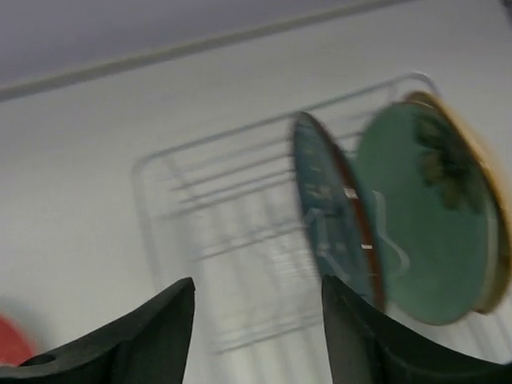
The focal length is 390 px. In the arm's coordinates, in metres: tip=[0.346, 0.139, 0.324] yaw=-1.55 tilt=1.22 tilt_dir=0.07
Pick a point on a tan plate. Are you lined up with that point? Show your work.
Tan plate: at (493, 173)
Spot straight below the gripper: (300, 343)
Offset right in the image ≈ 0.137 m
Offset up in the image ≈ 0.087 m
Image right, in the arm's axes = (cos(yaw), sin(yaw)) = (cos(-1.55), sin(-1.55)) = (0.021, -1.000)
Image up, in the arm's axes = (-sin(yaw), cos(yaw)) = (1.000, 0.021)
Move = offset right × image right + offset up × image up = 0.137 × (0.021, -1.000) + 0.087 × (1.000, 0.021) = (0.090, -0.135) m
New position = tip + move = (0.346, 0.139) + (0.090, -0.135) = (0.436, 0.004) m
Distance to move = √(0.090² + (-0.135)²) = 0.162 m
Lined up (within 0.02 m)? 0.162 ≥ 0.02, so no
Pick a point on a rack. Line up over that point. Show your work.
Rack: at (220, 218)
Spot straight below the gripper: (300, 343)
Offset right in the image ≈ -0.090 m
Offset up in the image ≈ 0.146 m
Image right, in the arm's axes = (cos(yaw), sin(yaw)) = (cos(-1.55), sin(-1.55)) = (0.021, -1.000)
Image up, in the arm's axes = (-sin(yaw), cos(yaw)) = (1.000, 0.021)
Move = offset right × image right + offset up × image up = -0.090 × (0.021, -1.000) + 0.146 × (1.000, 0.021) = (0.144, 0.093) m
New position = tip + move = (0.346, 0.139) + (0.144, 0.093) = (0.490, 0.232) m
Distance to move = √(0.144² + 0.093²) = 0.171 m
Lined up already (within 0.02 m)? 0.171 ≥ 0.02, so no
